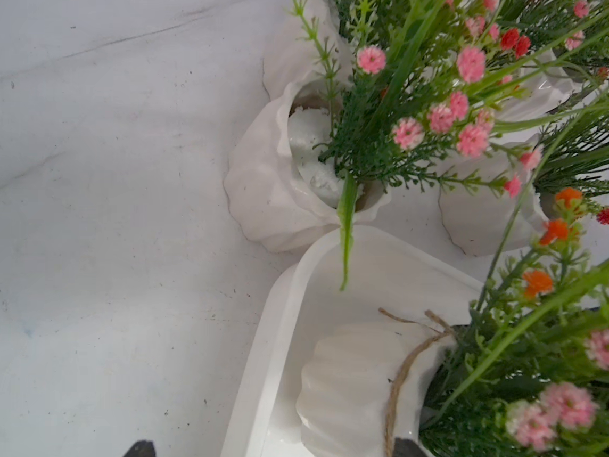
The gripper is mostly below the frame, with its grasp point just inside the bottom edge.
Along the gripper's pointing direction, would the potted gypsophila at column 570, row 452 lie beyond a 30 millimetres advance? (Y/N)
N
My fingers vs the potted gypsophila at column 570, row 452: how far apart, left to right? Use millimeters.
right by 98 millimetres
